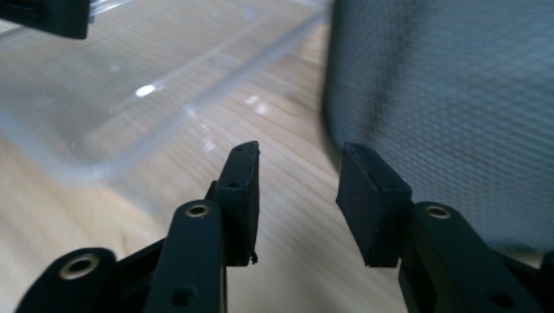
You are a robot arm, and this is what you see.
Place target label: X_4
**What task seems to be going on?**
Possibly reaching to pick something up

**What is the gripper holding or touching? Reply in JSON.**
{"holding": null, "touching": null}

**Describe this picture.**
An open black two-fingered gripper is above a light wood-grain surface, with a clear plastic container on the left and a grey textured object on the right.

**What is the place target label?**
The place target label is X_4.

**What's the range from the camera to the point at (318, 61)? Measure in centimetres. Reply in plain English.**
It's roughly 25 cm from the lens.

